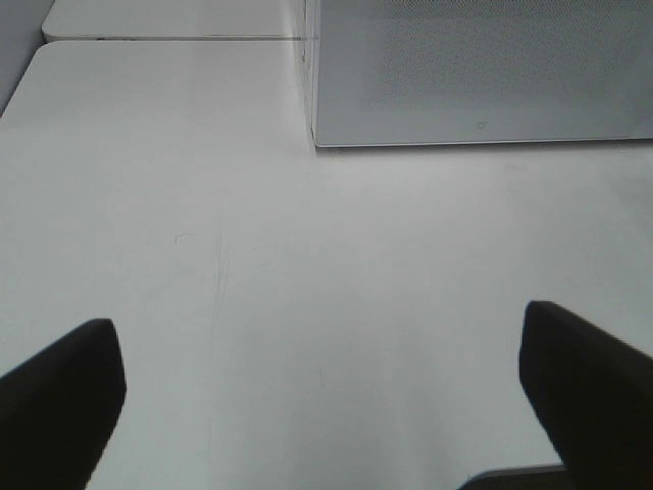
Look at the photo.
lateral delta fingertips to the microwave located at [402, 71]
3.0 inches to the right
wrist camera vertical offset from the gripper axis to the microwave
1.5 inches up
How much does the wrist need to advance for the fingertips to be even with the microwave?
14.9 inches
